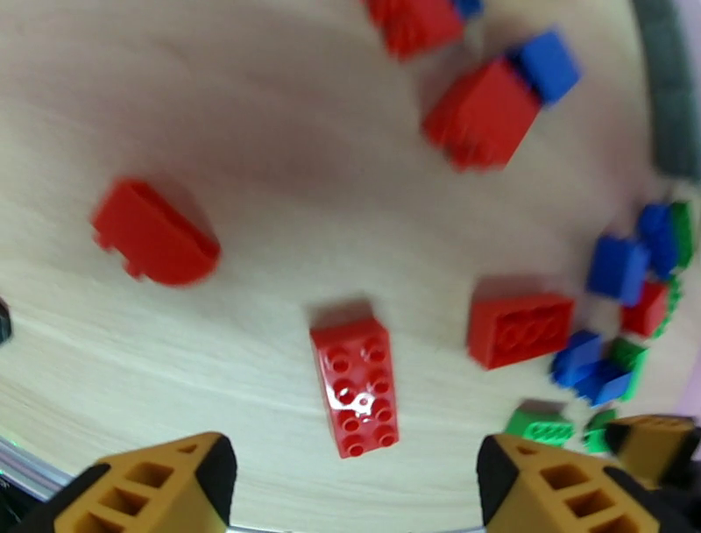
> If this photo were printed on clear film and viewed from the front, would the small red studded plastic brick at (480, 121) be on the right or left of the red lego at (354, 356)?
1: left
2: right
2: right
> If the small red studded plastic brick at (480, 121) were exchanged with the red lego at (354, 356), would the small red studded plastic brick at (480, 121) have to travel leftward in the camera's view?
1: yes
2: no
1: yes
